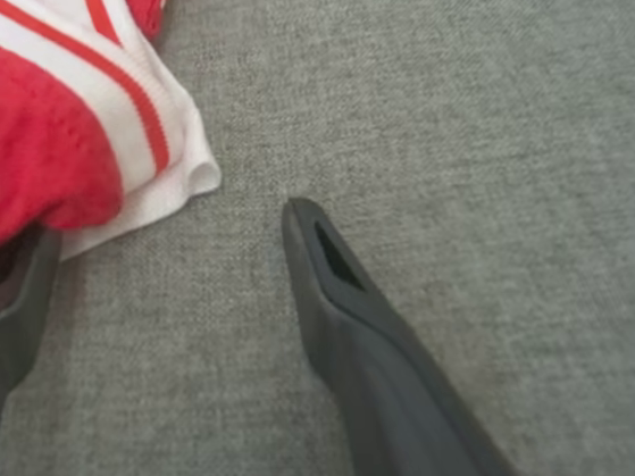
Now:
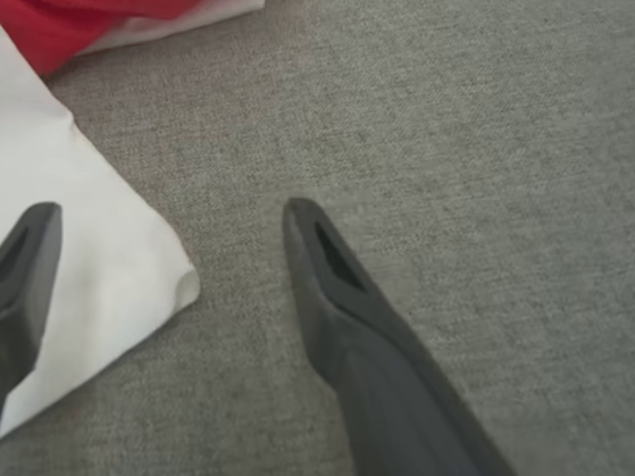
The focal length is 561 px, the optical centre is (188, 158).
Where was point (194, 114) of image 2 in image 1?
[585, 132]
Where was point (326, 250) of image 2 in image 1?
on the gripper
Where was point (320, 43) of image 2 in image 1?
out of view
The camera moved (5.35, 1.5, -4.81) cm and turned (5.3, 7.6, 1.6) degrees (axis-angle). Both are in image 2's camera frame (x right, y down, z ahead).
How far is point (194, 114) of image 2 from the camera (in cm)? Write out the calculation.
Match in image 1: (585, 132)
Lens distortion: small
With the camera's turn undone = (585, 132) rotated by (-5.3, -7.6, -1.6) degrees = (482, 175)
Disparity in x = 482 − 194 = 288 px
Pixels from centre = 482 − 188 = 294 px
Depth = (focal length × move right − pixels from centre × move ahead) / disparity = (561 × 5.35 − 294 × (-4.81)) / 288 = (3001.35 − (-1414.14)) / 288 = 4415.49 / 288 = 15.3 cm
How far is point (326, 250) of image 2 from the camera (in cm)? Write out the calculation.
Match in image 1: it moves with the camera, so can't triangulate
Depth ≈ 9.4 cm
